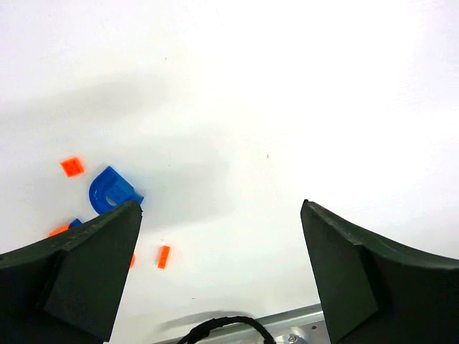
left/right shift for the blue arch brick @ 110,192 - 11.2 cm left
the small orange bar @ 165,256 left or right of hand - left
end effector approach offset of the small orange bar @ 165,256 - 4.7 cm
